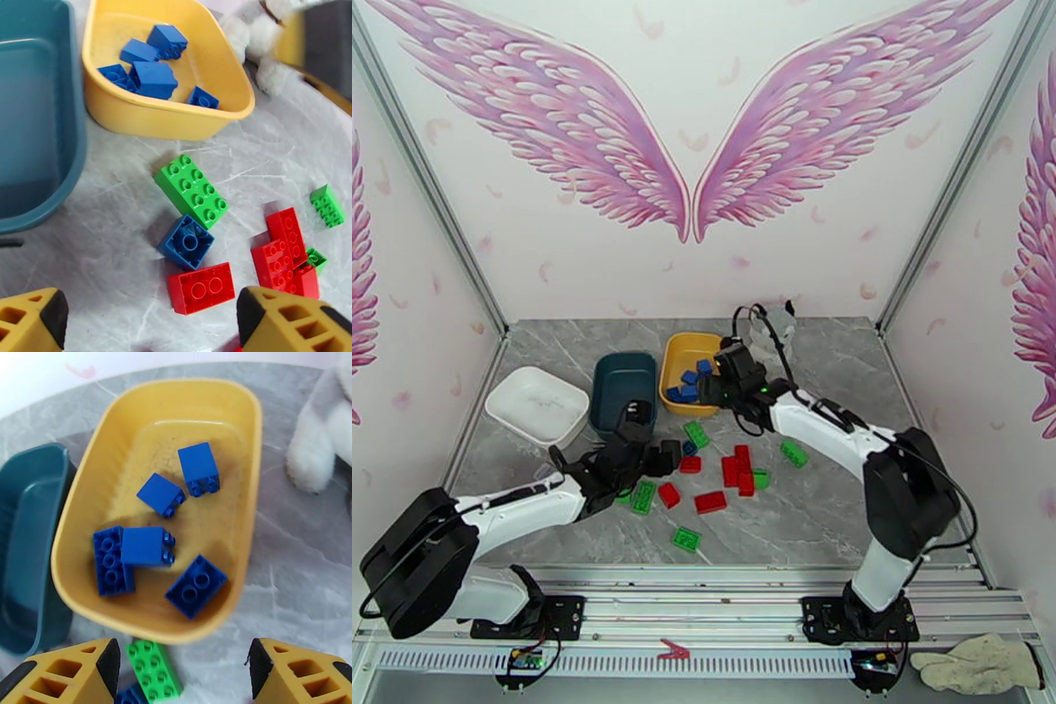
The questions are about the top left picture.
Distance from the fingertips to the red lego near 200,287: 0.092 metres.
